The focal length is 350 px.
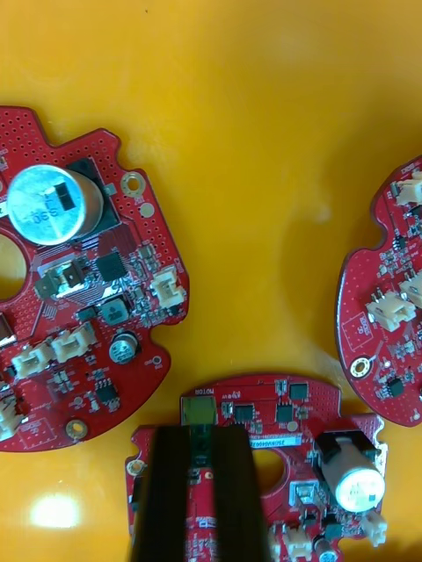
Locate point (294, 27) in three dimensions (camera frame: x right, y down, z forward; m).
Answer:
(0.022, -0.058, 0.081)

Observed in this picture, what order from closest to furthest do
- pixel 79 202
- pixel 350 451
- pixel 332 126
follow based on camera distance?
pixel 79 202
pixel 332 126
pixel 350 451

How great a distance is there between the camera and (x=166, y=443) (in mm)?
96

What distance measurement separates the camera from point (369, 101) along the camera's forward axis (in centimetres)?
8.8

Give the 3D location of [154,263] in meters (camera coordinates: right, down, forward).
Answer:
(-0.012, -0.002, 0.087)

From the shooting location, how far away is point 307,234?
0.098 meters

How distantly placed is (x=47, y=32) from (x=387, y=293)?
104 mm

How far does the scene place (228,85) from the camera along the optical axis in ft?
0.275

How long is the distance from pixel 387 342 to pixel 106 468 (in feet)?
0.338

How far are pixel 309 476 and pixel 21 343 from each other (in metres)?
0.107

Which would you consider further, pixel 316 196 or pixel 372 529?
pixel 372 529

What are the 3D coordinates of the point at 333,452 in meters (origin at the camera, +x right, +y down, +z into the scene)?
(0.043, 0.059, 0.113)

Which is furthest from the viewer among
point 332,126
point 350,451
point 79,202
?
point 350,451

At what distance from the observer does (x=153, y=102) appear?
0.275ft

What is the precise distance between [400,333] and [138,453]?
0.306 feet

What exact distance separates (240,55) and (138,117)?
0.093ft

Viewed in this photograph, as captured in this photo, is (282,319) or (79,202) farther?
(282,319)

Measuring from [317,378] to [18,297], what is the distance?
0.095m

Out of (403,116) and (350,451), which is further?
(350,451)

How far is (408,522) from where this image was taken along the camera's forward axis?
146 mm

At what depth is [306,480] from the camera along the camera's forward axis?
4.86 inches

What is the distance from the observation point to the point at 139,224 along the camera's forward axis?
8.5 cm

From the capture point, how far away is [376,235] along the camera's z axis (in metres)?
0.100
